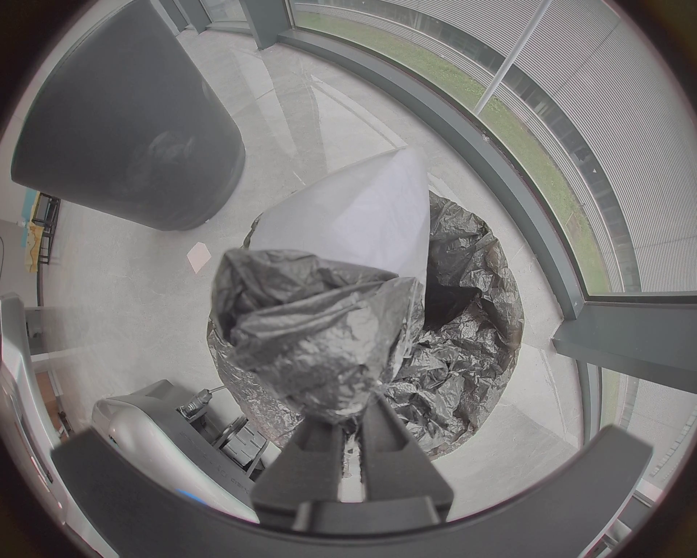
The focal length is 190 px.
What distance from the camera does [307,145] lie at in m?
0.377

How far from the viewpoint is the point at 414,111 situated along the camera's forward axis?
368 millimetres

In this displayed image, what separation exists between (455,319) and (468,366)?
3.9 cm

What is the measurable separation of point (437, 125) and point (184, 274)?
71.2cm

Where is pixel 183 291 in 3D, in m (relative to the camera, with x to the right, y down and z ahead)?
(-0.398, 0.027, 0.370)

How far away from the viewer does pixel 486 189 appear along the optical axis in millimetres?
359

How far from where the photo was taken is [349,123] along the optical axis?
37.7 cm

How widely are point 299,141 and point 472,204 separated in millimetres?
426

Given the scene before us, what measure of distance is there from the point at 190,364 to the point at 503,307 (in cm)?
59.1

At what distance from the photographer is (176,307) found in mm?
368

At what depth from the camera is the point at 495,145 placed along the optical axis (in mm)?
316

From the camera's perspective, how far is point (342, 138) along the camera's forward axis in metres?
0.375

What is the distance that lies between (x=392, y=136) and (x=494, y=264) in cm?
41.7

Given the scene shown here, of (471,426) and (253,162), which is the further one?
(253,162)

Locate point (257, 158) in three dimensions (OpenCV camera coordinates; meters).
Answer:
(-0.216, -0.290, 0.380)

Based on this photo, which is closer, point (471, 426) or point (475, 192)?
point (471, 426)

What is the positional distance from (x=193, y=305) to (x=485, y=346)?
1.734 ft

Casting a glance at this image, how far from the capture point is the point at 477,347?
12.6cm

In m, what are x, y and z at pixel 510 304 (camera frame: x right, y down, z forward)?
(0.119, 0.018, 0.111)

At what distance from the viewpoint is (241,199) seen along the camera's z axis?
375 mm

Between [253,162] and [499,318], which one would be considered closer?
[499,318]
